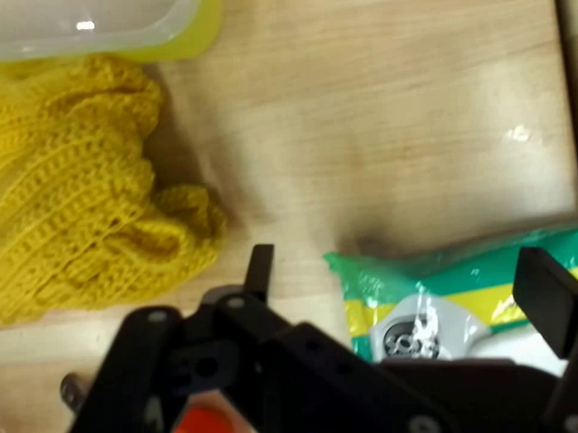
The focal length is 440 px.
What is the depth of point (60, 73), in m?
0.256
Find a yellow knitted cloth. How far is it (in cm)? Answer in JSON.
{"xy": [74, 204], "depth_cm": 24.1}
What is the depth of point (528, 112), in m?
0.269
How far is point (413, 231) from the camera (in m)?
0.283
